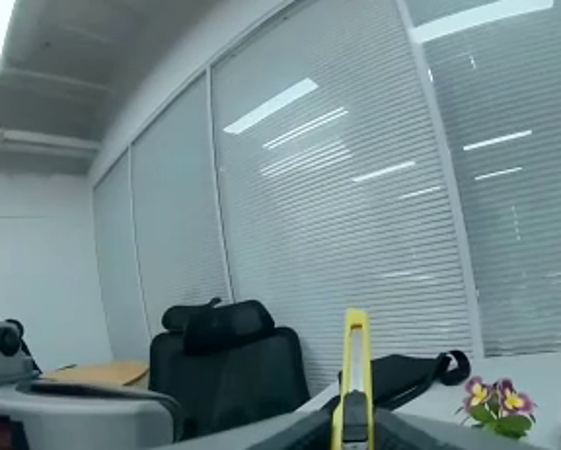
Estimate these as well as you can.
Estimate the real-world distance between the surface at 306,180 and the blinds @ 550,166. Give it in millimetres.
836 mm.
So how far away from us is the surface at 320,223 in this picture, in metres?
1.103 m.
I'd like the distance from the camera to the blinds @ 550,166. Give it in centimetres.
60.2 cm.
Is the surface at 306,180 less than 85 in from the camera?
Yes.
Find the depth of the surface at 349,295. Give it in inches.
39.4 in.
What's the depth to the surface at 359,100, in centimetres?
102.6 cm.
